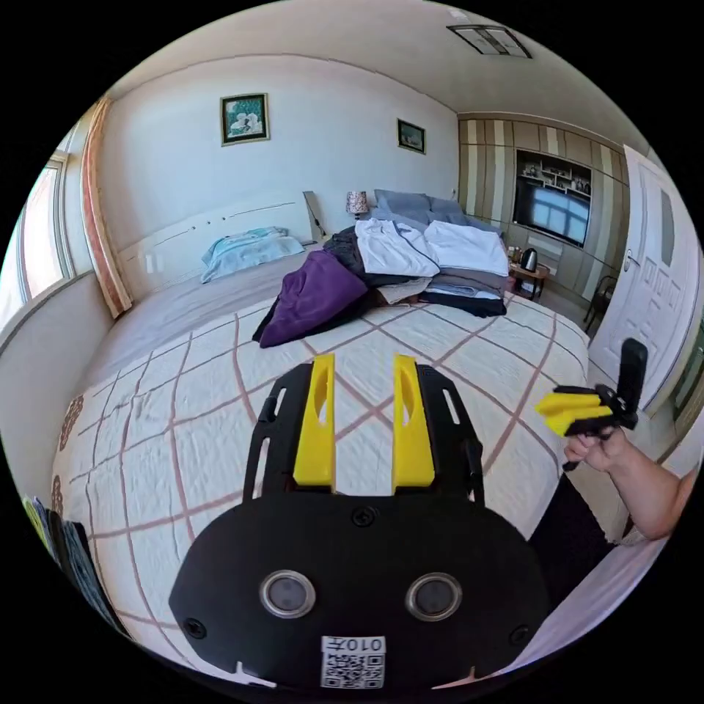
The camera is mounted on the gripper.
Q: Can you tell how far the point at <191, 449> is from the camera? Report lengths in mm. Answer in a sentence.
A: It's about 304 millimetres away.
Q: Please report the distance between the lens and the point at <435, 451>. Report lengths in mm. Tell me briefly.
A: About 69 millimetres.
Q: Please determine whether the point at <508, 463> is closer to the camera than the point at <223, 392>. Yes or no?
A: Yes.
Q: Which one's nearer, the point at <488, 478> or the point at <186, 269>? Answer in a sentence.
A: The closer one is the point at <488, 478>.
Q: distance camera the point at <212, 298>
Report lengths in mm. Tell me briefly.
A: 928 millimetres.
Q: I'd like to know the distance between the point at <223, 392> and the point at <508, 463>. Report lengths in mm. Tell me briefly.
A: Around 583 millimetres, point to point.
